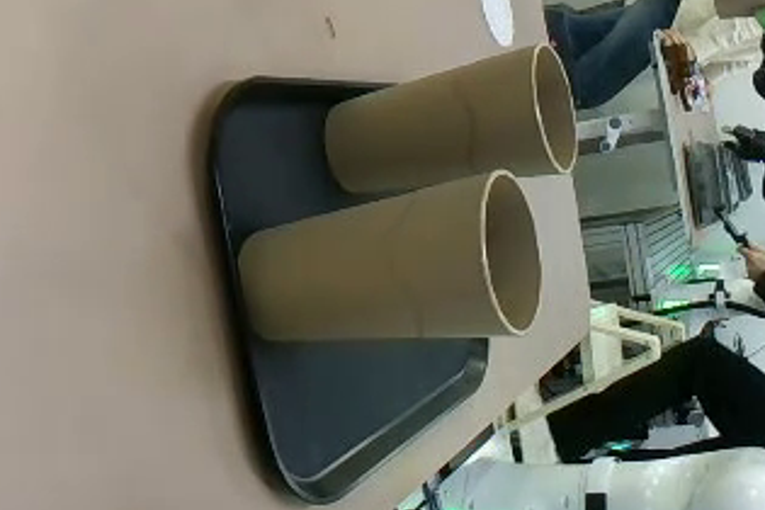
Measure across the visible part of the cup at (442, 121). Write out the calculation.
Actual size ≈ 16.0 cm
Edge pixels: (326, 133), (570, 108)
Apparent size = √((570 − 326)² + (133 − 108)²) = 245 px
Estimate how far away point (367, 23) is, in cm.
66.8
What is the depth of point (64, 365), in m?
0.352
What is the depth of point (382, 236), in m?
0.427
